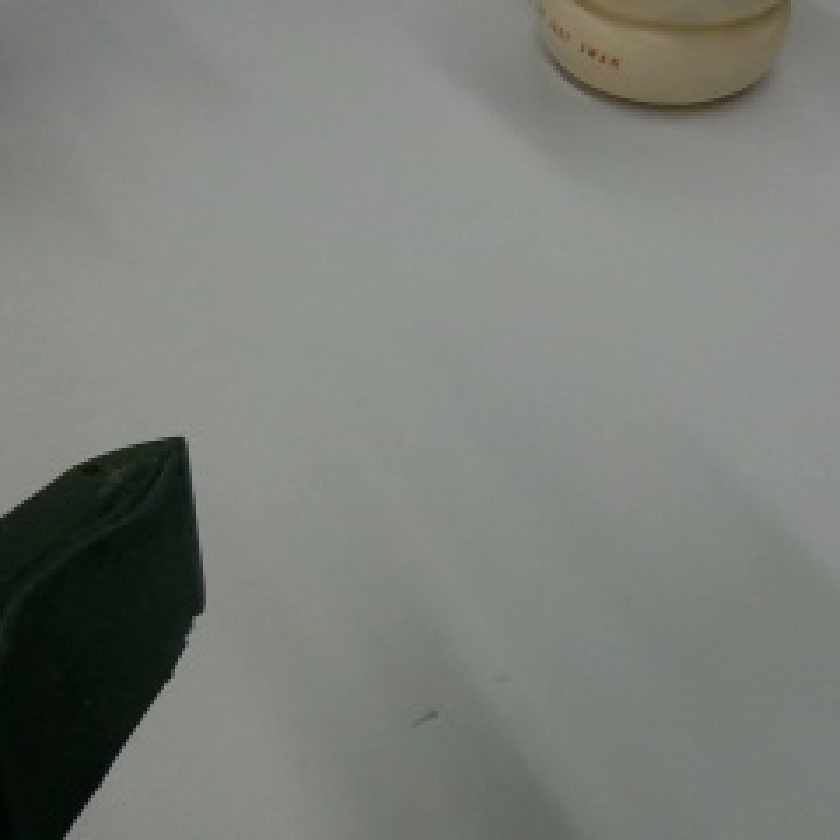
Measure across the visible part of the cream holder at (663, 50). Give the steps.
Actual size: about 8.9 cm
Edge pixels: (547, 54), (775, 54)
Apparent size = 775 - 547 = 228 px
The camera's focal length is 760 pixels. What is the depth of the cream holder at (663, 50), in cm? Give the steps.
Distance from the camera = focal length * actual size / apparent size = 760 * 8.9 / 228 = 29.7 cm
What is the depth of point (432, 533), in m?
0.197
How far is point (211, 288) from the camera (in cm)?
24.4
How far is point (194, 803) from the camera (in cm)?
16.0
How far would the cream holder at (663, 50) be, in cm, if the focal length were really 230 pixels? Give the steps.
Distance from the camera = focal length * actual size / apparent size = 230 * 8.9 / 228 = 9.0 cm
